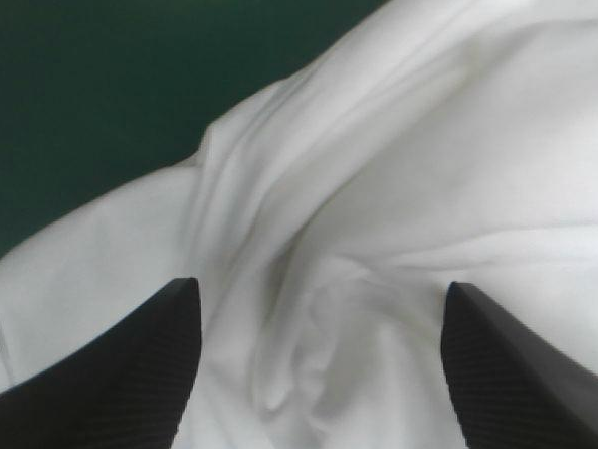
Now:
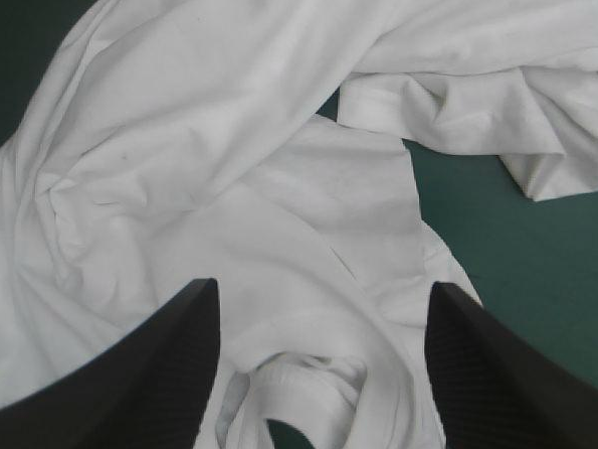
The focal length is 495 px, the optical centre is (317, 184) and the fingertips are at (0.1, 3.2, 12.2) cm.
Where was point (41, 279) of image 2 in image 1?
[226, 382]
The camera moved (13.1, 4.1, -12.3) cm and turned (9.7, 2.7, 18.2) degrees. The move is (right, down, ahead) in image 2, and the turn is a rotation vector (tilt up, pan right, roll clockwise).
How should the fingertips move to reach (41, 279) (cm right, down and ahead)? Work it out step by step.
In image 1: (226, 382)
Lens distortion: small
Corrected for the turn = (226, 382) rotated by (-9.7, -2.7, -18.2) degrees = (280, 513)
Shift in x = 280 - 41 = 239 px
Pixels from centre = 280 - 317 = -37 px
Depth = (focal length × move right - pixels from centre × move ahead) / shift = (495 × 13.1 - (-37) × (-12.3)) / 239 = (6484.5 - 455.1) / 239 = 6029.4 / 239 = 25.2 cm
Right of the camera ≈ -13.9 cm
Down from the camera ≈ 4.7 cm
From the fingertips = (right, down, depth) - fingertips = (-13.9, 4.7, 25.2) - (0.1, 3.2, 12.2) = (-14.0, 1.5, 13.0) cm
Would the fingertips close on that exact spot? no
